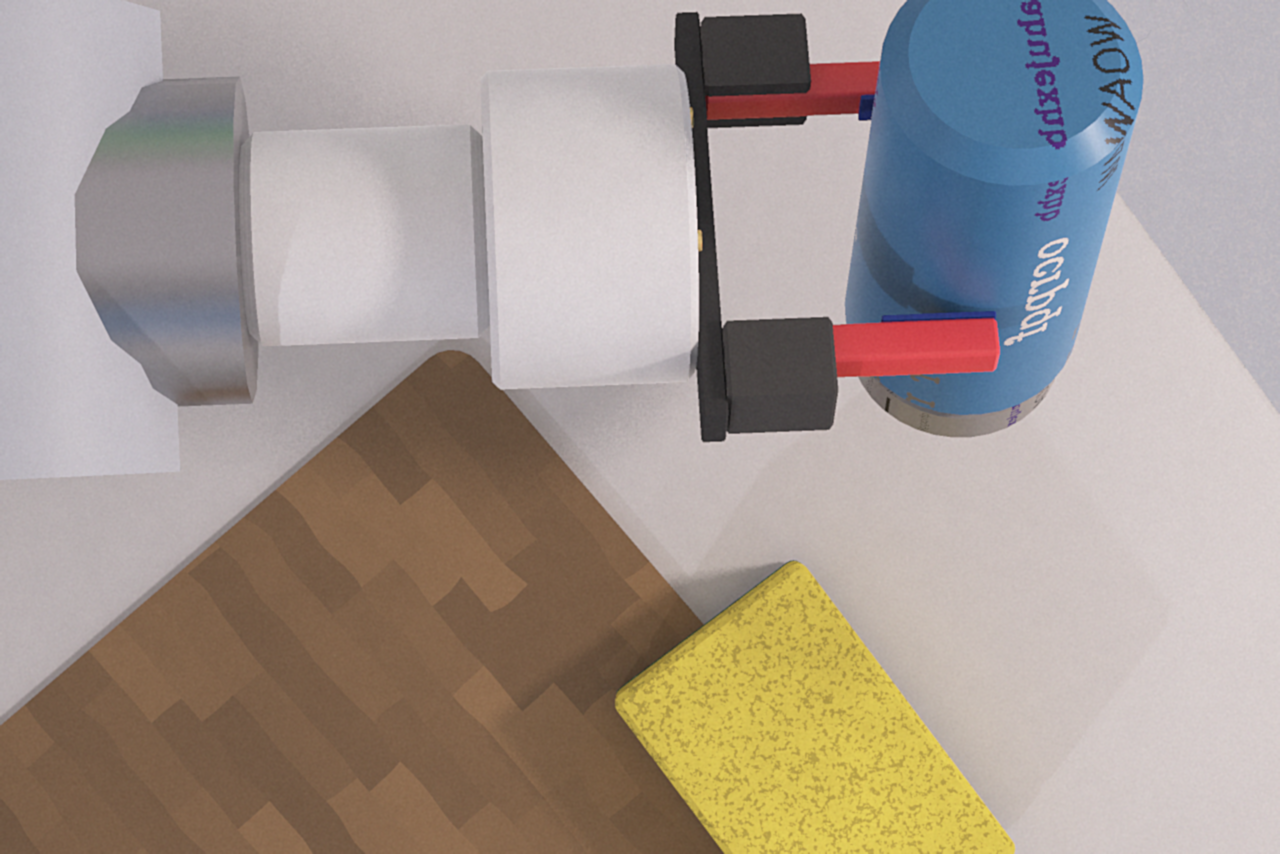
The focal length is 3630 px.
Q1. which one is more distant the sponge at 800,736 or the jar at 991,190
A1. the sponge

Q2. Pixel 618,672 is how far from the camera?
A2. 41.1 inches

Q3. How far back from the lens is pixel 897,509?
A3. 41.2 inches

